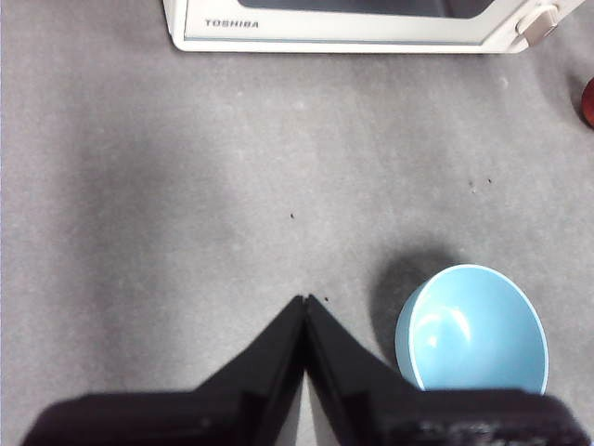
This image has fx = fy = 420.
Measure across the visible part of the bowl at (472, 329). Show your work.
Physical size ~ 11.4 cm
Opposite edges: (396, 325), (543, 330)
Size in the image = sqrt((543 - 396)**2 + (330 - 325)**2) = 147 px
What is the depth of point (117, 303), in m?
0.29
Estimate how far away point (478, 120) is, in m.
0.44
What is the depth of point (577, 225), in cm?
44.8
